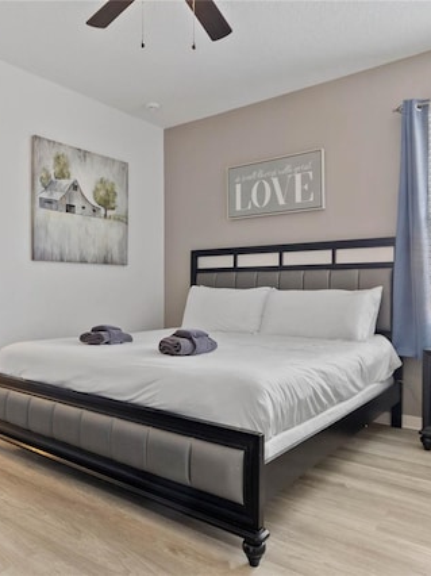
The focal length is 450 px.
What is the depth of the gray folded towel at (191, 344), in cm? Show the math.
Edges: (158, 343), (217, 343)
True size: about 32.3 cm
Apparent size = 217 - 158 = 59 px
Distance from the camera = focal length * true size / apparent size = 450 * 32.3 / 59 = 246.4 cm
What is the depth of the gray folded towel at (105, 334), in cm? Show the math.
Edges: (78, 337), (132, 337)
True size: about 34.7 cm
Apparent size = 132 - 78 = 54 px
Distance from the camera = focal length * true size / apparent size = 450 * 34.7 / 54 = 289.2 cm
